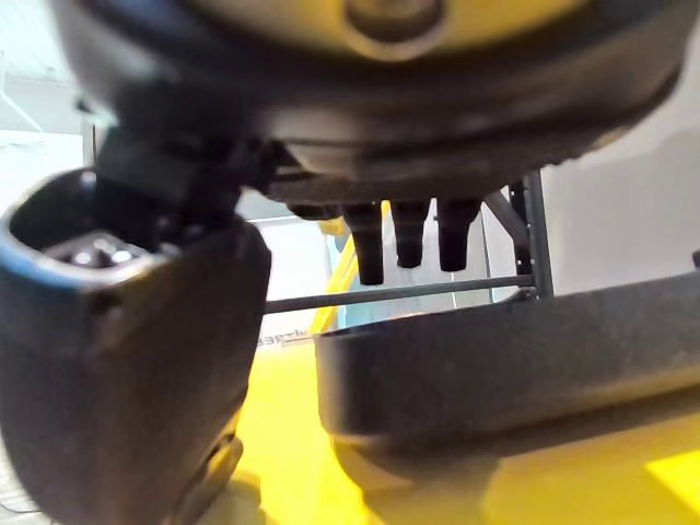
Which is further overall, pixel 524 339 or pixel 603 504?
pixel 524 339

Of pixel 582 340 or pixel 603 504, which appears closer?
pixel 603 504

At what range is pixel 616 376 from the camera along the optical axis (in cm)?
11.3

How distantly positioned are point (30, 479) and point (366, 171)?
0.075 m

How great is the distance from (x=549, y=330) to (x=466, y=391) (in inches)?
1.42

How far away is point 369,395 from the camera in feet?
0.362

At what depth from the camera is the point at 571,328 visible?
11.6cm

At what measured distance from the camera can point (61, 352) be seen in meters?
0.044

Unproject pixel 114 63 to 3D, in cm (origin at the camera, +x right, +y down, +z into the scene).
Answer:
(-3.6, -3.1, 4.8)

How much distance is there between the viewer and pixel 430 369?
0.110 m

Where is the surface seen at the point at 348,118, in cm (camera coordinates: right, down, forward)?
(-0.2, -2.4, 5.1)

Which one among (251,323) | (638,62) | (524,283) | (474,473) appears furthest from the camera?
(524,283)

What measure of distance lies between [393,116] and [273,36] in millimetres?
19

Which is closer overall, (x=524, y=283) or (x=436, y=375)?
(x=436, y=375)

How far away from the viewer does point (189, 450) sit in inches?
2.71

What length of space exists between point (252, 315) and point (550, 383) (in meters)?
0.100

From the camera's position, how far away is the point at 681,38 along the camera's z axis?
50 millimetres

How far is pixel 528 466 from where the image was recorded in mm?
99

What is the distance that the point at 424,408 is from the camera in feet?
0.359

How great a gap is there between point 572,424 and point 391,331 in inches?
2.70

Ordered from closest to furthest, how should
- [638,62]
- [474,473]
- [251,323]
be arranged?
[638,62] → [251,323] → [474,473]

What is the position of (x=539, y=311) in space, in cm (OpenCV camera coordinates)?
(6.3, 1.4, 11.6)

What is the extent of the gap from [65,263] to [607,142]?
0.098 meters
